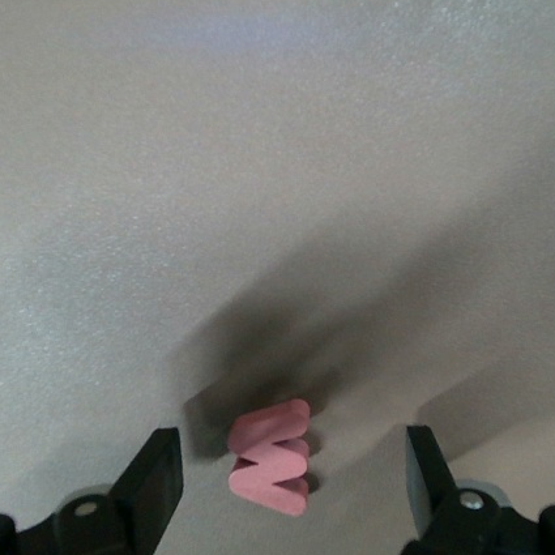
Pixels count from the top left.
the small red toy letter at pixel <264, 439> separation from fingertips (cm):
1.7
